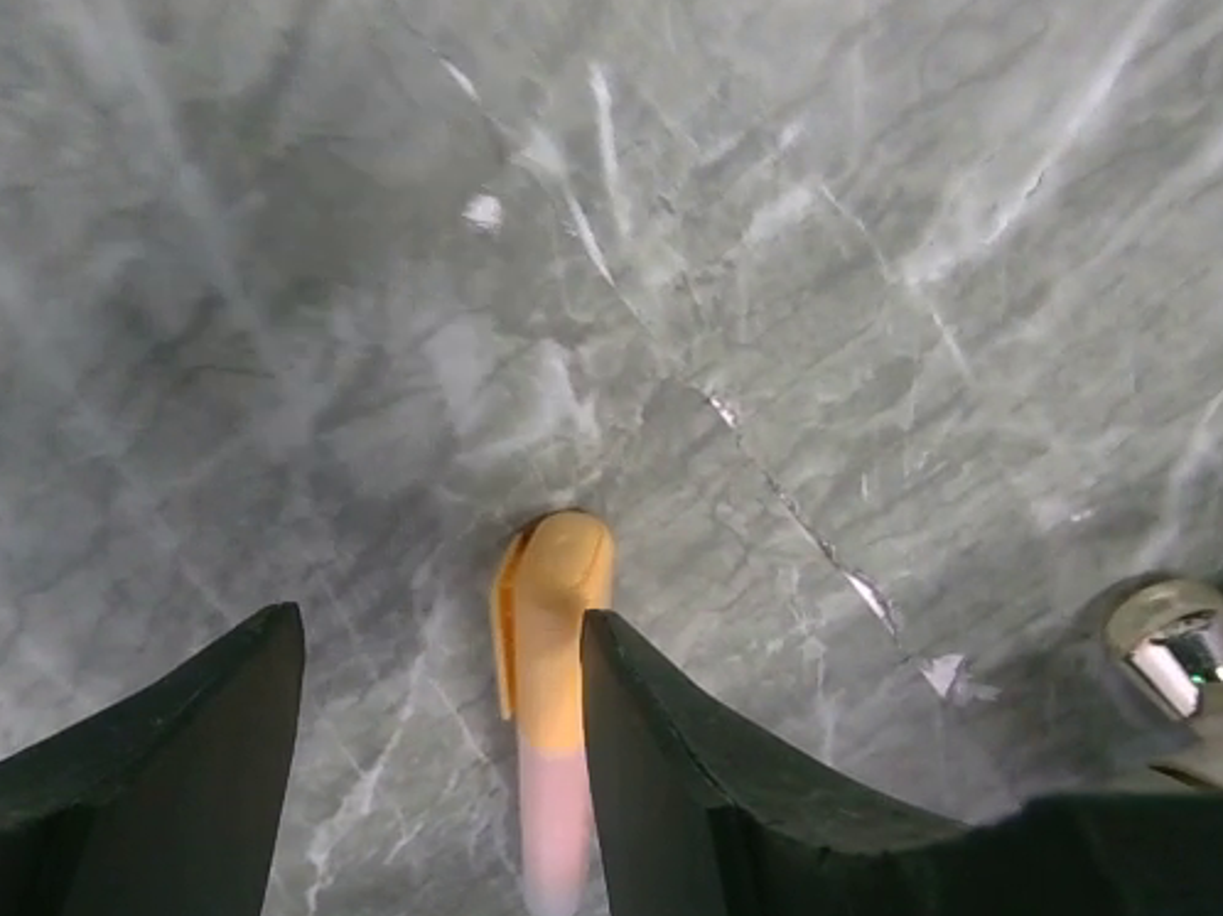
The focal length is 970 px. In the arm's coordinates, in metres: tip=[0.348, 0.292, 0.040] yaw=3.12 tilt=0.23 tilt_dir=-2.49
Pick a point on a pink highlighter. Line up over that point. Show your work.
Pink highlighter: at (558, 566)
Spot straight below the gripper: (416, 522)
Error right in the picture ~ 0.022 m
Error up in the picture ~ 0.000 m
Picture right, in the arm's axes = (cos(yaw), sin(yaw)) = (cos(3.12), sin(3.12)) = (-1.000, 0.022)
Picture up, in the arm's axes = (-sin(yaw), cos(yaw)) = (-0.022, -1.000)
Move = error right * picture right + error up * picture up = 0.022 * (-1.000, 0.022) + 0.000 * (-0.022, -1.000) = (-0.022, 0.000) m
New position = tip + move = (0.348, 0.292) + (-0.022, 0.000) = (0.326, 0.292) m
Length of the move = sqrt((-0.022)**2 + 0.000**2) = 0.022 m
Lined up before the move (within 0.02 m)? 0.022 >= 0.02, so no
